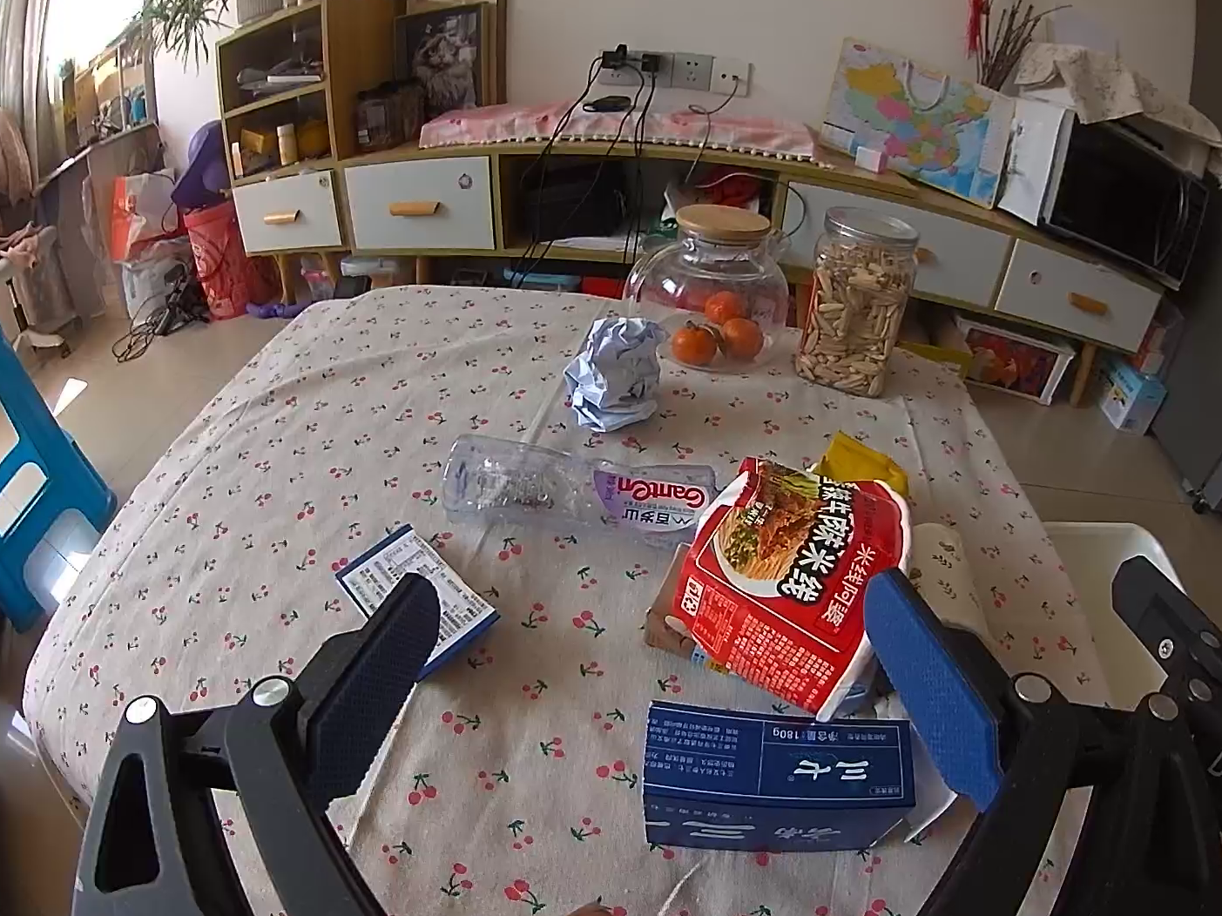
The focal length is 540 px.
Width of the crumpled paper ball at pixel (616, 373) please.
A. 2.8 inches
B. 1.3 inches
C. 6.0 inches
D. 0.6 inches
A
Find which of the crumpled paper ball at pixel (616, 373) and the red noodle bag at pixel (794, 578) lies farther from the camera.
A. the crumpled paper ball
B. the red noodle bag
A
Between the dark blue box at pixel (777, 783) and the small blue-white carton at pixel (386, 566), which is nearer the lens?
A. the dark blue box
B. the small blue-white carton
A
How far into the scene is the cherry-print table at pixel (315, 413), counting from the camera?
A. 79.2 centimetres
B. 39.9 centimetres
B
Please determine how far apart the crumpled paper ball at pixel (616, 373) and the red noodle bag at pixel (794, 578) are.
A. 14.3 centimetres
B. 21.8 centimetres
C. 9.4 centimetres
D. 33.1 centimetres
B
